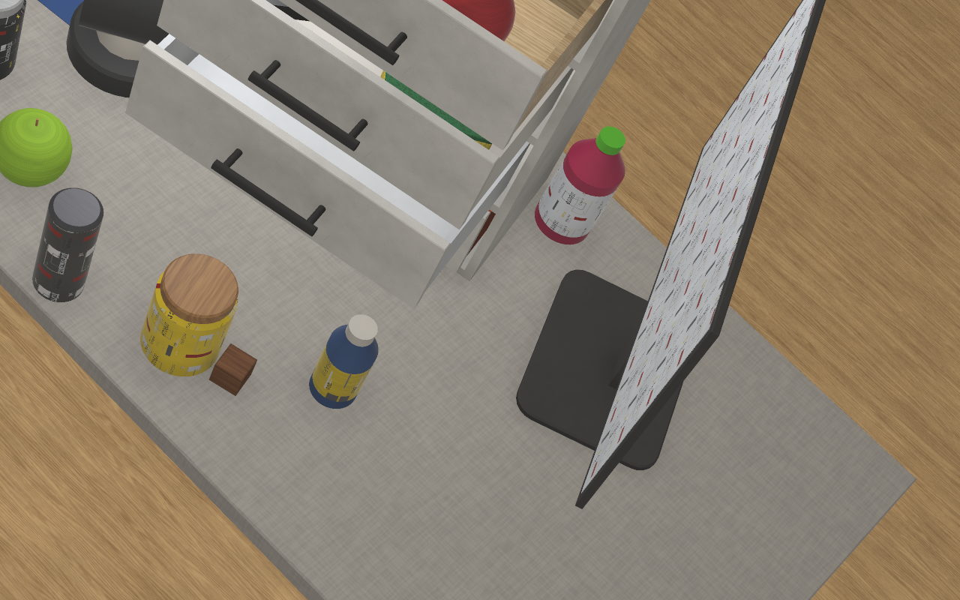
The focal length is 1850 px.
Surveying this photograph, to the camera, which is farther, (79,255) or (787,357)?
(787,357)

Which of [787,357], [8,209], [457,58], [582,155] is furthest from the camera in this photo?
[787,357]

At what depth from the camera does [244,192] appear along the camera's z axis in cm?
187.1

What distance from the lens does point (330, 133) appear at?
172.4 centimetres

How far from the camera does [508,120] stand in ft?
5.448

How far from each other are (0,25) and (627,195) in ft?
5.331

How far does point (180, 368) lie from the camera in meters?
1.871

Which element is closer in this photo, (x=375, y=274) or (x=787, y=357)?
(x=375, y=274)

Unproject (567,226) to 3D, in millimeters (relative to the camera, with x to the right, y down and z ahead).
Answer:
(100, -85, 2123)

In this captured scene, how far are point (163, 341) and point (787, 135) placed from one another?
199.9 centimetres

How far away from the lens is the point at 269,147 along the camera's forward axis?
1.806 m

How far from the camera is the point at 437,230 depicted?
1.926 m

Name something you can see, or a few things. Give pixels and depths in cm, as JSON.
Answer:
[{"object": "monitor", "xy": [681, 292], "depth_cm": 180.0}, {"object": "can", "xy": [67, 244], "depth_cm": 180.6}]

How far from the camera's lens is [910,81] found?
12.427 ft

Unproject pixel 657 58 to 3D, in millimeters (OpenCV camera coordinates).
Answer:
(343, -468, 3587)

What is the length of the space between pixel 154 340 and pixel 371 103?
13.49 inches

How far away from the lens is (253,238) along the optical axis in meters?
2.014

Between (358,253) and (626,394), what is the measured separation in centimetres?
30.0
